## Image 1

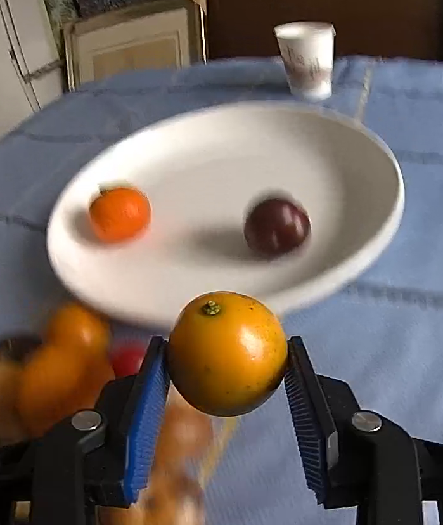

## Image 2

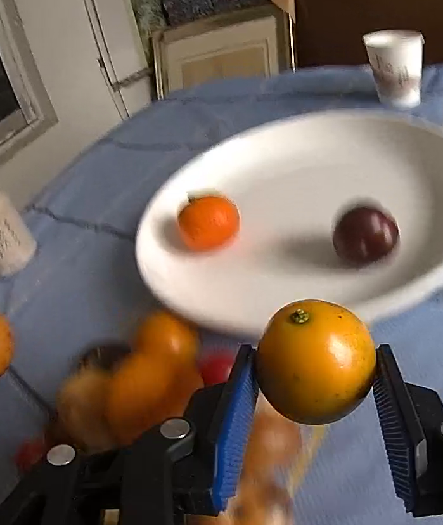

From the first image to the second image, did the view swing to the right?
No
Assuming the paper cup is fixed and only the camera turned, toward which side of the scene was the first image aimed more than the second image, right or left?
Right
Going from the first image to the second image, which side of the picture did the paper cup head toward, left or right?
Right
